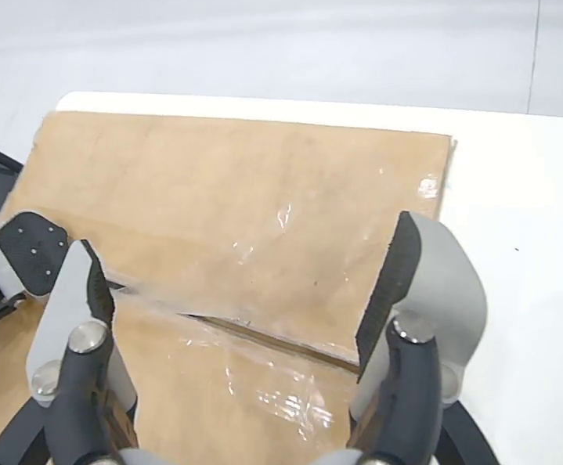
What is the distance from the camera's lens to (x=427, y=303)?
84 mm

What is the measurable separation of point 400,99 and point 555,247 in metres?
0.816

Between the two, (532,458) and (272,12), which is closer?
(532,458)

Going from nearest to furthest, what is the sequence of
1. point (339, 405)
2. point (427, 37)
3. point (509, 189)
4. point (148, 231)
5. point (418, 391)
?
point (418, 391) < point (339, 405) < point (148, 231) < point (509, 189) < point (427, 37)

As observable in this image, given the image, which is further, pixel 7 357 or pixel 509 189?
pixel 509 189

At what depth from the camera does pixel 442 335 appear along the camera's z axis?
8.2 cm

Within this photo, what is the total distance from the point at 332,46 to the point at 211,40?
0.468 metres

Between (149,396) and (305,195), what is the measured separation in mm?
137

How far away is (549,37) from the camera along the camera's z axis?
96.7 centimetres

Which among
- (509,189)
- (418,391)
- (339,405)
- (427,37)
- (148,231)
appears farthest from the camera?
(427,37)

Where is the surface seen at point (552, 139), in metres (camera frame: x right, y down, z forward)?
(0.235, -0.078, 0.332)

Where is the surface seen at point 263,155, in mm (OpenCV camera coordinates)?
(-13, -44, 229)

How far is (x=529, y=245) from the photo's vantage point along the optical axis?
12.44 inches

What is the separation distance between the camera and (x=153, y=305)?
21.6cm

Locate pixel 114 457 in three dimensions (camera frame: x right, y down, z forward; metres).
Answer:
(-0.029, 0.040, 0.065)

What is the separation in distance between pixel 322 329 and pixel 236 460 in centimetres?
7.3

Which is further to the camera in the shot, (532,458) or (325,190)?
(532,458)

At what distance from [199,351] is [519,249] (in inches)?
10.57

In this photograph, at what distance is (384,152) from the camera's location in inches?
8.02

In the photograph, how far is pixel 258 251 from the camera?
0.683ft

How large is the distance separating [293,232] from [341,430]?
94mm

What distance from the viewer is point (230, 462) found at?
183mm

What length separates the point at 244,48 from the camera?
1.266 metres
